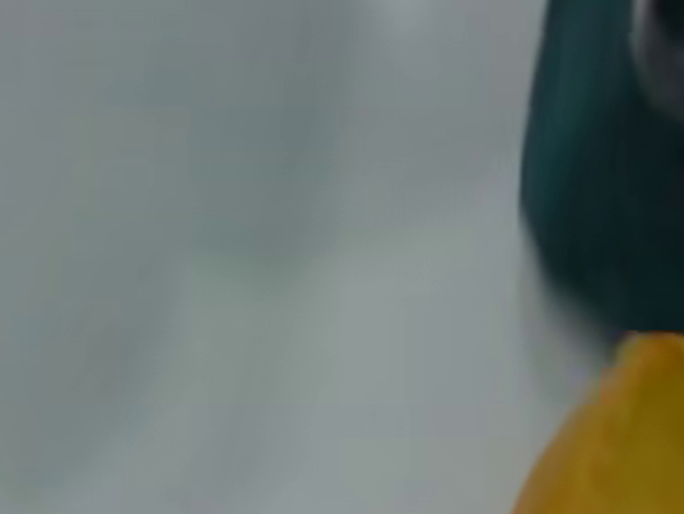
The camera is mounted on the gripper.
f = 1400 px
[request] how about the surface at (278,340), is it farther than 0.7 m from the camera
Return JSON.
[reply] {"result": false}
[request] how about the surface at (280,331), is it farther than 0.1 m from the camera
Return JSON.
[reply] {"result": true}
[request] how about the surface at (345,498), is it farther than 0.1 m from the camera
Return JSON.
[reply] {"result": true}
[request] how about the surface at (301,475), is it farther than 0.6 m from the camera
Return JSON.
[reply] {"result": false}
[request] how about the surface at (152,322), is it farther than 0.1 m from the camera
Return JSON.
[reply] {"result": true}
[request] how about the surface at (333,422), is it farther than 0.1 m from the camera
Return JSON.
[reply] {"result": true}
